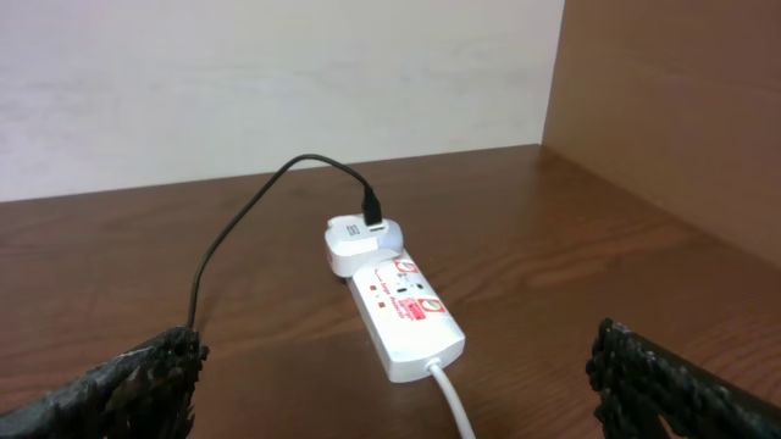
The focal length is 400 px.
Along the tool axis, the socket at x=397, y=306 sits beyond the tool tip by 19 cm.
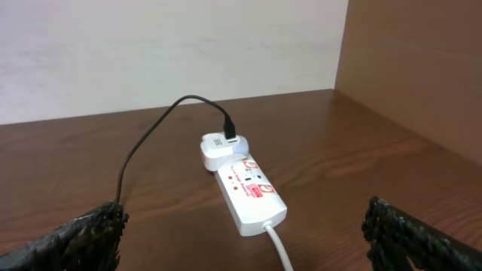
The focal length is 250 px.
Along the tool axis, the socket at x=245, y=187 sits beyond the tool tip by 19 cm.
